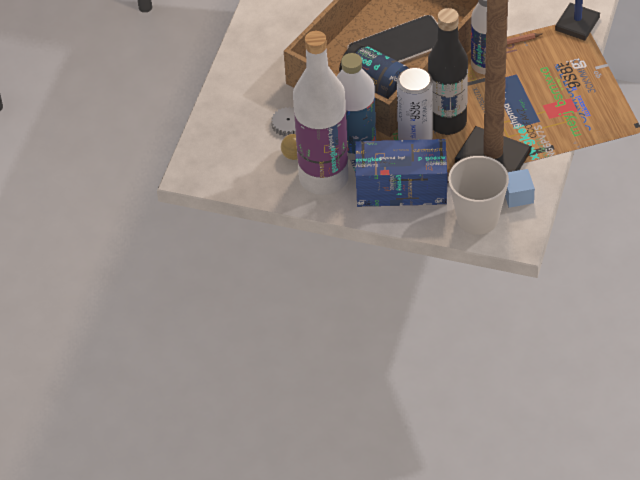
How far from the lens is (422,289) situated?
407.3 cm

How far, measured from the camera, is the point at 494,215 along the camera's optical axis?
3.336m

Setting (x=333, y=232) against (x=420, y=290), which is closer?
(x=333, y=232)

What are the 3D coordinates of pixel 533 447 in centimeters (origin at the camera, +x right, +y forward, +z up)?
(36.3, 385.2, -35.3)

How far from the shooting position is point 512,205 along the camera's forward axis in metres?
3.395

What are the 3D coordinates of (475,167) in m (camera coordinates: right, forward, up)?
(0.230, 3.353, 0.107)

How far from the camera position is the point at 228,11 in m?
4.530

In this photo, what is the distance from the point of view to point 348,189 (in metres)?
3.432

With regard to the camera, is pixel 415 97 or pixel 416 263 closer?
pixel 415 97

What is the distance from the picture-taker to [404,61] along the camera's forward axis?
11.753 feet

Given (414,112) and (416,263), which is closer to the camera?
(414,112)

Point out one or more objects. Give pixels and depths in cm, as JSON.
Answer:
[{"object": "gear", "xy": [284, 121], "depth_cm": 350.8}, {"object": "bottle", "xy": [448, 76], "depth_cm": 338.9}]

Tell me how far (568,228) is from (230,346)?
0.662m

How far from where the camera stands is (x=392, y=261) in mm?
4116

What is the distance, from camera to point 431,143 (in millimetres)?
3387

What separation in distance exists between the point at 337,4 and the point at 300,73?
0.138 metres

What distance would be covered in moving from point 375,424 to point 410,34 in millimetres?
705

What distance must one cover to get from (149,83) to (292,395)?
0.799 metres
